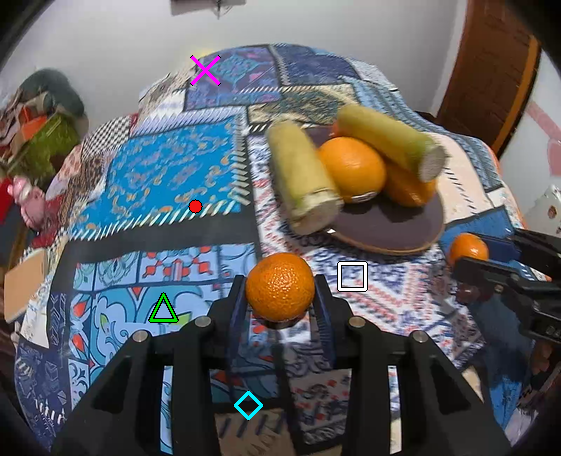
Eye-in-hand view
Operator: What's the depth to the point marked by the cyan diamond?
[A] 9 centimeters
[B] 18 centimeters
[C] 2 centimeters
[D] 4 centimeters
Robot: A
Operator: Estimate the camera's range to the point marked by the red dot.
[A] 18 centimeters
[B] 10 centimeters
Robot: A
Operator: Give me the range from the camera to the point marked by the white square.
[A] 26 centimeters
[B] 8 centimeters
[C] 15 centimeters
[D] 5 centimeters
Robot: C
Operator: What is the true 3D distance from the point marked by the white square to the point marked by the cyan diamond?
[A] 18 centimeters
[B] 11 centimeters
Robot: B
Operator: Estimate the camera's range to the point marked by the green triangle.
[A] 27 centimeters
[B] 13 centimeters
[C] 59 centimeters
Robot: B
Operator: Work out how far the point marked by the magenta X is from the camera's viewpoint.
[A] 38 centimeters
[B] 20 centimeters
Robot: A
